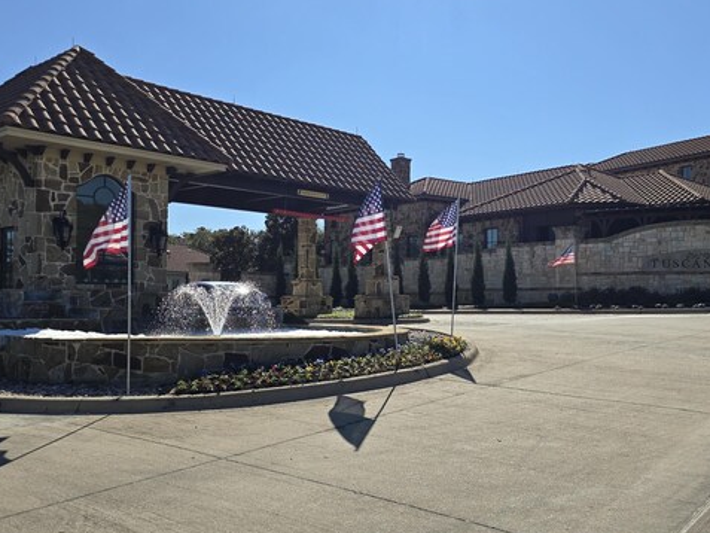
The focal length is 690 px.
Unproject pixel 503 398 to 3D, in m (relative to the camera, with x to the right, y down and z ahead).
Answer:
(1.94, 1.71, 9.09)

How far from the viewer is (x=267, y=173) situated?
1857cm

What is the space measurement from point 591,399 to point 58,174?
10700mm

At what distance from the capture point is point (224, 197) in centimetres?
2109

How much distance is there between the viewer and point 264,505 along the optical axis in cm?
509

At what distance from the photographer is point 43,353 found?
9816 mm

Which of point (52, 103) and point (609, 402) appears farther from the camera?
point (52, 103)

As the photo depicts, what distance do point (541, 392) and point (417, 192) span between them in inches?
1428

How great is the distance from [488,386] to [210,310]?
7.69 meters

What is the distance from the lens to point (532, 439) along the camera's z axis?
6.96 metres

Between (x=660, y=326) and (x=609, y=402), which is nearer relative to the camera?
(x=609, y=402)

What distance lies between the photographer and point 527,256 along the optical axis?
3617cm

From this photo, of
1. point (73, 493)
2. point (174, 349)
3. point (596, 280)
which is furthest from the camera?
point (596, 280)

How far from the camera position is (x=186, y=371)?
10.1 m

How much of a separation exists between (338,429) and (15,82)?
43.2ft

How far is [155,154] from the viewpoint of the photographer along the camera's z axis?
46.8 ft

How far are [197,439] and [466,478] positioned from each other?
9.55 ft

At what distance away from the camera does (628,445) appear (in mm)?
6709

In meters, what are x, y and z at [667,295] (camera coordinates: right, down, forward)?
(13.76, 1.27, 30.88)

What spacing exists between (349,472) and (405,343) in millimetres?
7349

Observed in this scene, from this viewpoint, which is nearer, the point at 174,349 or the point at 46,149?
the point at 174,349

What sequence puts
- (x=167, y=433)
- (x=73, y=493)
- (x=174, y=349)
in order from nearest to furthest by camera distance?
(x=73, y=493) → (x=167, y=433) → (x=174, y=349)

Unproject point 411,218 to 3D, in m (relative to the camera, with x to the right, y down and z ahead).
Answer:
(3.65, -3.15, 44.77)
